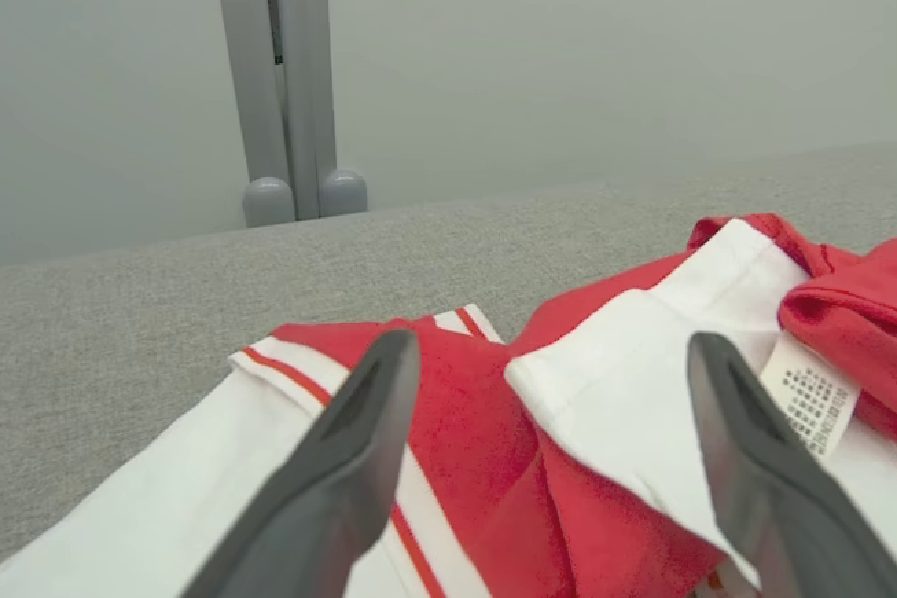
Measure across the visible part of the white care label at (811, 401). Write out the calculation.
True size ≈ 2.6 cm
Opposite edges: (766, 366), (846, 429)
Size in the image = √((846 − 766)² + (429 − 366)²) = 102 px
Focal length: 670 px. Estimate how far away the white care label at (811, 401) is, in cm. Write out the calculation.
Distance = focal length × true size / size in the image = 670 × 2.6 / 102 = 17.1 cm
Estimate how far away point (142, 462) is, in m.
0.190
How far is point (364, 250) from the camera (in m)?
0.308
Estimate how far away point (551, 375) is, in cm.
16.8
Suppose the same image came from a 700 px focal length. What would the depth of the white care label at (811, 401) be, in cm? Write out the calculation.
Distance = focal length × true size / size in the image = 700 × 2.6 / 102 = 17.8 cm
